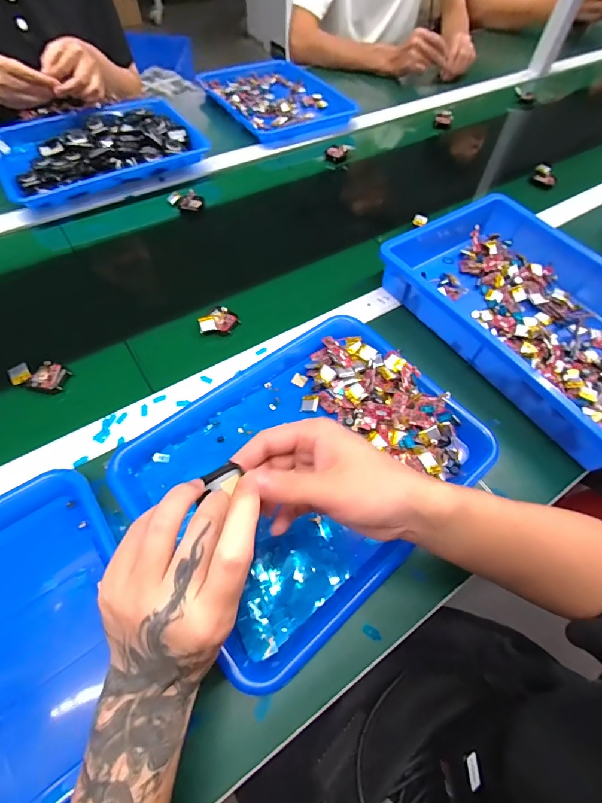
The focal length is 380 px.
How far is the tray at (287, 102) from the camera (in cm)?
86.7
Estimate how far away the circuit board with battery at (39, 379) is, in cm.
44.0
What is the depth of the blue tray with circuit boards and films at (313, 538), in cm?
38.5
